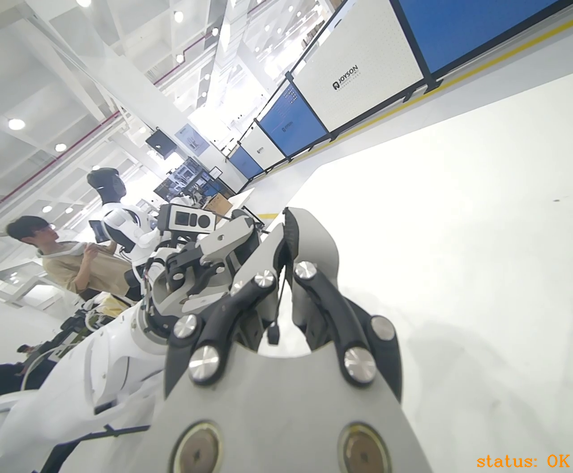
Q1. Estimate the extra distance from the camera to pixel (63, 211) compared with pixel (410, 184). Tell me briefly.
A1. Roughly 3.89 m.

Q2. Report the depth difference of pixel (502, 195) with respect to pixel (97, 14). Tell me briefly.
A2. Just about -2.46 m.

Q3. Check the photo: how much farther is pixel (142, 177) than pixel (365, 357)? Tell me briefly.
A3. Around 4.61 m, I think.

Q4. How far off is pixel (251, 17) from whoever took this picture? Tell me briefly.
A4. Close to 4.48 m.

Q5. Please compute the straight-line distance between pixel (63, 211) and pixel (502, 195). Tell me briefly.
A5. Close to 6.59 m.

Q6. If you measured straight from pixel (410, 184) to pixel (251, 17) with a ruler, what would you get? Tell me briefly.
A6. 6.28 m

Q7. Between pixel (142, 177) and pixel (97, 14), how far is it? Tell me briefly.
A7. 2.83 m

